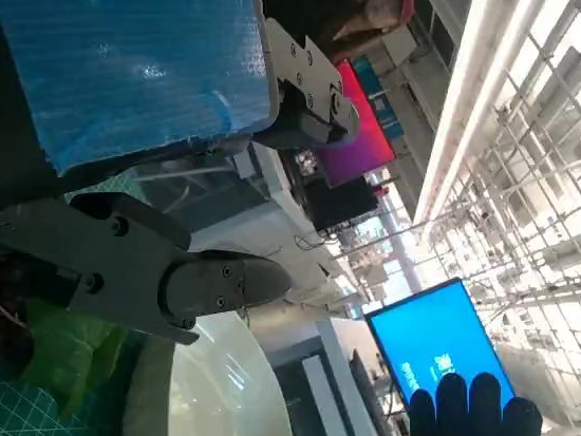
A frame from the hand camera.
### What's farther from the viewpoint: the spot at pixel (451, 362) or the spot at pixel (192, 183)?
the spot at pixel (192, 183)

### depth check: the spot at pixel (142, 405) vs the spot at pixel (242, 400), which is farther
the spot at pixel (242, 400)

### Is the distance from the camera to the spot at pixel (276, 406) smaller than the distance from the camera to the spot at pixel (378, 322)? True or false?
true

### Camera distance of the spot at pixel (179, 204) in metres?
approx. 2.1 m

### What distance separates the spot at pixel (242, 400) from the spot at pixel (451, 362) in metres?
approx. 1.1 m

